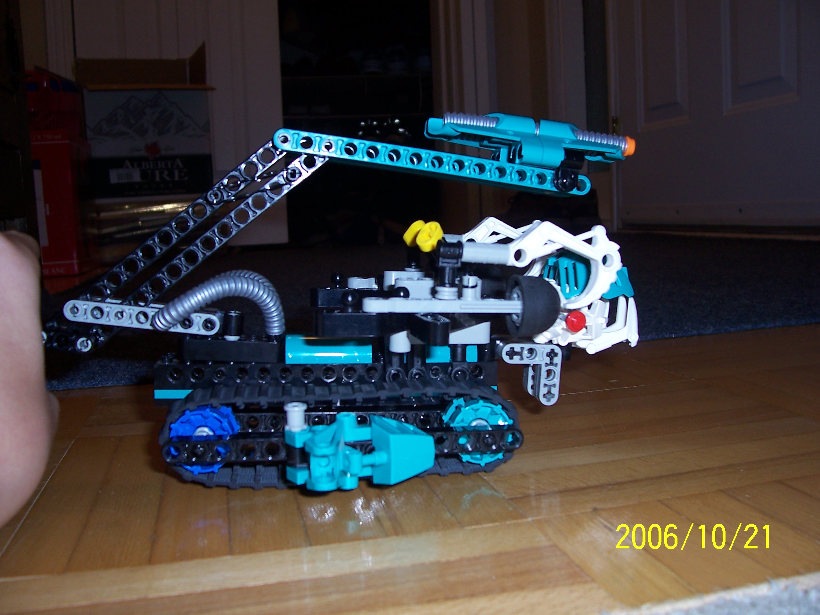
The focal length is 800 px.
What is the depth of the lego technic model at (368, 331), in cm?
31.1
